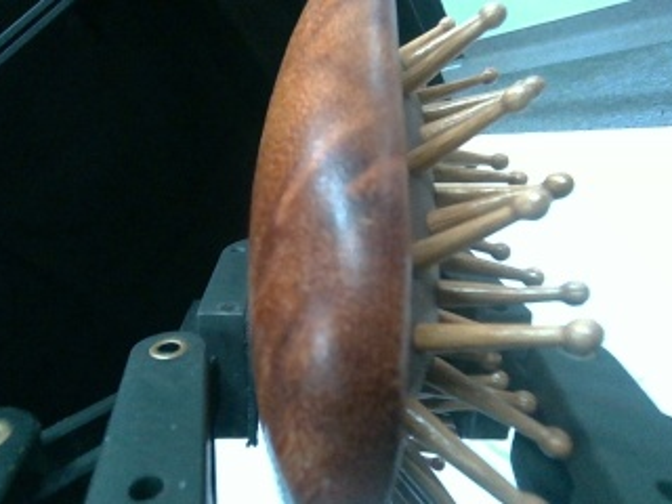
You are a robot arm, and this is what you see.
Input: If you measured straight from pixel (198,22) to pixel (70,166) with a ruler, what would you get?
Output: 48.7 centimeters.
Input: From the camera's viewpoint, is pixel (70,166) closer in than pixel (124,341)? Return a boolean.
Output: True
Input: Camera distance of pixel (664,225)?
Output: 33.3 centimeters.
